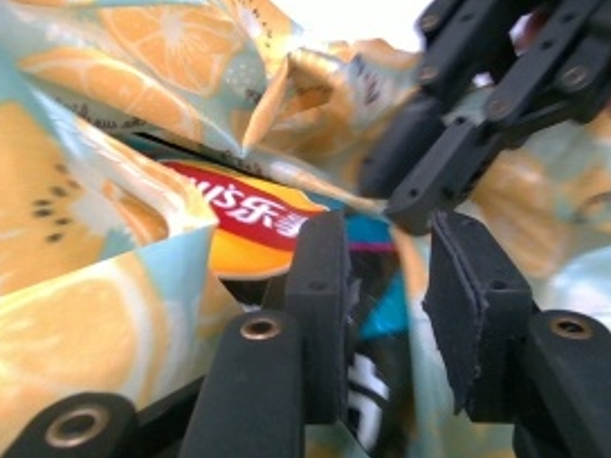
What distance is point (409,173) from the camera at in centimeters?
16.7
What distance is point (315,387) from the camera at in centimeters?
7.4
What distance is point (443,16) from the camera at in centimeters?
17.5
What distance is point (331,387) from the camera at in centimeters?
7.4
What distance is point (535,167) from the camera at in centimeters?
16.0
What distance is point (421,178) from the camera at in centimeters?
14.8
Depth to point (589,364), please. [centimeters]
5.8
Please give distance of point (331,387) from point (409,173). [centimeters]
10.8
